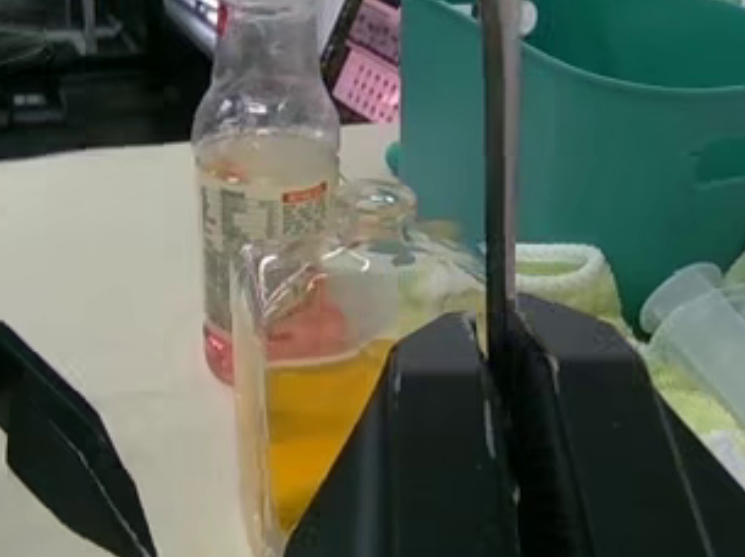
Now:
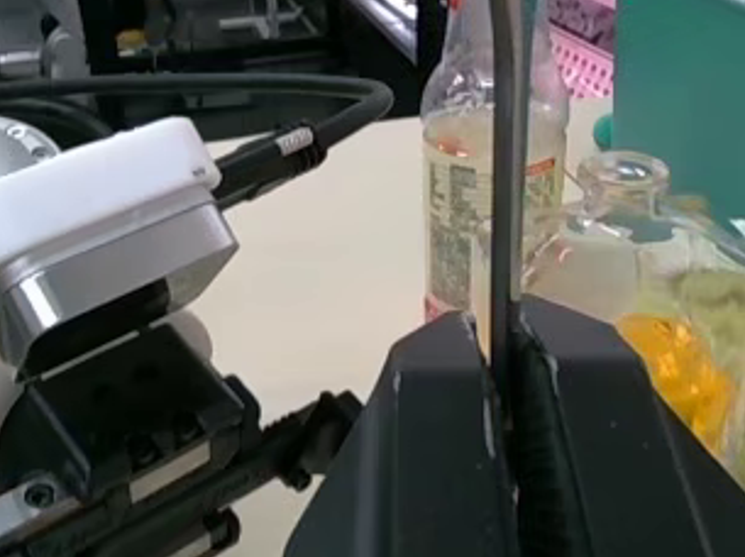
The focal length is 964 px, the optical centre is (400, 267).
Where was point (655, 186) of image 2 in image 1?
[403, 213]
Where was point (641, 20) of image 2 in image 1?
[420, 50]
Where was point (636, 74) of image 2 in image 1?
[418, 102]
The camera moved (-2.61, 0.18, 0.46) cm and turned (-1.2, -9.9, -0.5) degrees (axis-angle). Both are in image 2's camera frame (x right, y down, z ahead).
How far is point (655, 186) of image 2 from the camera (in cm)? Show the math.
Match in image 1: (403, 213)
Lens distortion: small
Corrected for the turn = (403, 213) rotated by (1.2, 9.9, 0.5) degrees = (572, 192)
Shift in x = 572 - 655 = -83 px
Pixels from centre = 572 - 400 = 172 px
Depth = (focal length * move right - pixels from centre * move ahead) / shift = (964 * (-2.61) - 172 * 0.46) / (-83) = (-2516.04 - 79.12) / (-83) = -2595.16 / (-83) = 31.3 cm
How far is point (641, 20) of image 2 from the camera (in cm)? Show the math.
Match in image 1: (420, 50)
Lens distortion: small
Corrected for the turn = (420, 50) rotated by (1.2, 9.9, 0.5) degrees = (592, 25)
Shift in x = 592 - 641 = -49 px
Pixels from centre = 592 - 400 = 192 px
Depth = (focal length * move right - pixels from centre * move ahead) / shift = (964 * (-2.61) - 192 * 0.46) / (-49) = (-2516.04 - 88.32) / (-49) = -2604.36 / (-49) = 53.2 cm
